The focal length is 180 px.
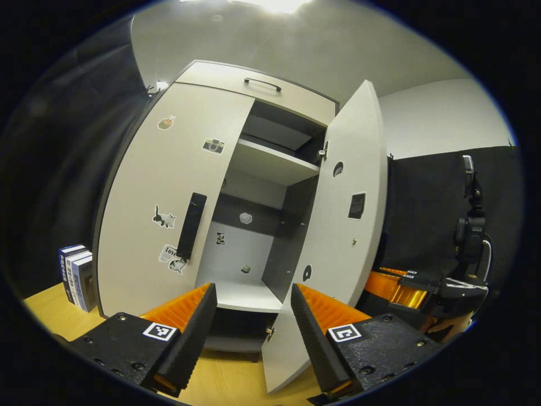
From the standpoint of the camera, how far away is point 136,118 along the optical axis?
76.6 cm

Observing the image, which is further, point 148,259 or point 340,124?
point 340,124

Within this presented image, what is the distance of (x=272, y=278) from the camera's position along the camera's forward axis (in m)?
0.586

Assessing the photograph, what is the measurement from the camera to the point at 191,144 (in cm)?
35.2

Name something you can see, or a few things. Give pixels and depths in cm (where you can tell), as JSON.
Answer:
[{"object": "wooden floor", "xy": [59, 316]}, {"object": "cabinet", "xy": [211, 186], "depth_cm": 35.9}]

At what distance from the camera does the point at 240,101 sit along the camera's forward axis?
0.394m

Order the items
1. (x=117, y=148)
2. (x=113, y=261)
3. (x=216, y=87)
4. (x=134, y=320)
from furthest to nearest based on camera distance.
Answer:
(x=117, y=148) > (x=216, y=87) > (x=113, y=261) > (x=134, y=320)

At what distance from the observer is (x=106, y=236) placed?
0.273 meters

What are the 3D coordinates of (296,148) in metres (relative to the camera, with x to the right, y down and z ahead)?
(0.105, -0.247, 0.682)

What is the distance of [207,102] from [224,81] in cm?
10.7

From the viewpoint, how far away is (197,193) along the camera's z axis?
0.319 metres

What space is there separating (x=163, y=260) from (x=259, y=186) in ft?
1.597

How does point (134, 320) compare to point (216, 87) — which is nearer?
point (134, 320)

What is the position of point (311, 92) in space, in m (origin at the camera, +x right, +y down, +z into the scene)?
(0.140, -0.396, 0.463)

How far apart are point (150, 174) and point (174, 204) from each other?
9.7 cm

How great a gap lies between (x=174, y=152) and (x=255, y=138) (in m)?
0.405

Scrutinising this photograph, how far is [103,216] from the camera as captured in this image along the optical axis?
0.275 meters

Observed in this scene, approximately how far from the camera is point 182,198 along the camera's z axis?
1.113ft
